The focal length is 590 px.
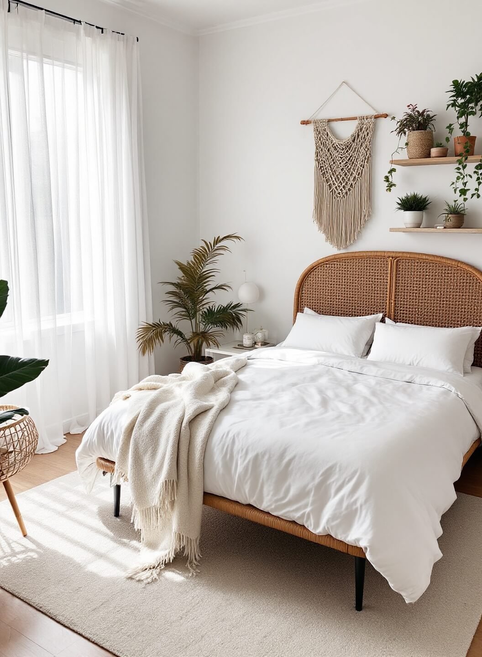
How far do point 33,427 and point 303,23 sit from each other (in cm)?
337

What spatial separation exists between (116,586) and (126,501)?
28.3 inches

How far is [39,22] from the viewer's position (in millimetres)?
3504

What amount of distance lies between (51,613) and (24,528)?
2.06 ft

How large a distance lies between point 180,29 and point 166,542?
390 centimetres

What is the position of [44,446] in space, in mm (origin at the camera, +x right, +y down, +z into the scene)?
(-1249, 753, 3764)

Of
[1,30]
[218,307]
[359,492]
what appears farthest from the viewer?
[218,307]

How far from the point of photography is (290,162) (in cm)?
449

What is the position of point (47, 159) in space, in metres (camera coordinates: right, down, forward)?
(-1.19, -1.04, 3.63)

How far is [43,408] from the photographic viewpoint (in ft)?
12.3

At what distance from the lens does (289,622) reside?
214 centimetres

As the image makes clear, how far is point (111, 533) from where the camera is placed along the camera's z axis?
2750 millimetres

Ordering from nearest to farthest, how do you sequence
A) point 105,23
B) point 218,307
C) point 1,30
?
point 1,30, point 105,23, point 218,307

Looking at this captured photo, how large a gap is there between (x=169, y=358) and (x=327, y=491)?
9.58ft

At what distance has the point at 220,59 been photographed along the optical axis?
476 cm

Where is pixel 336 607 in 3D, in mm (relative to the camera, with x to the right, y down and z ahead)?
(359, 1049, 2223)

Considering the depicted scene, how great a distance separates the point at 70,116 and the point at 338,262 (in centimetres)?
207

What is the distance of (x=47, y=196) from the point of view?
12.0 ft

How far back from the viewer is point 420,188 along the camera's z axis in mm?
3934

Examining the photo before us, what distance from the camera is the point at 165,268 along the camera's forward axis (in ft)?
15.8

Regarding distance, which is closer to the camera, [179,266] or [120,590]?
[120,590]

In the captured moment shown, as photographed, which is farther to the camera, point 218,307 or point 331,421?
point 218,307
